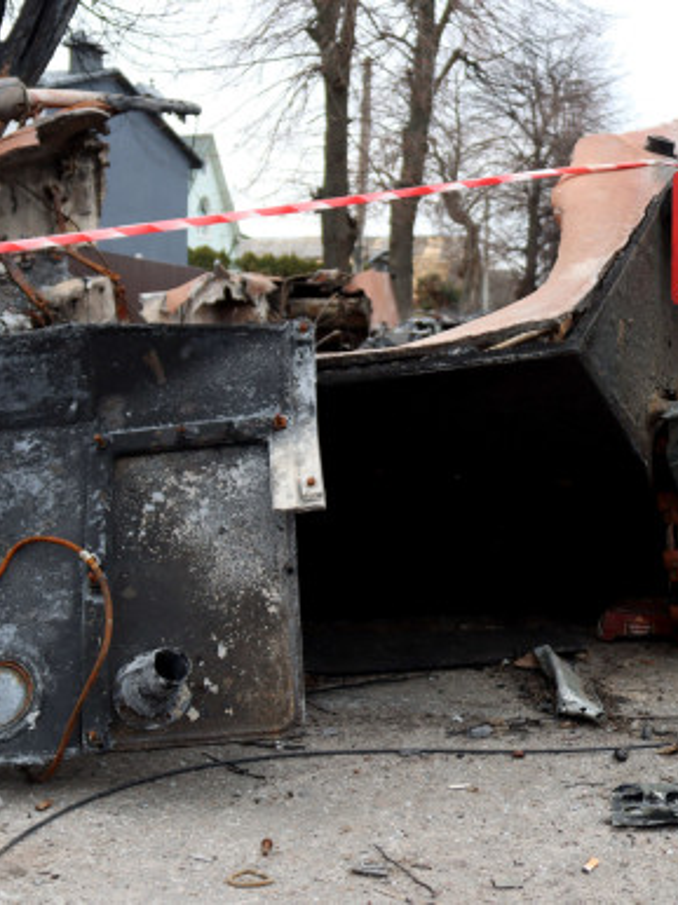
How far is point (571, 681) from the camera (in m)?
3.984
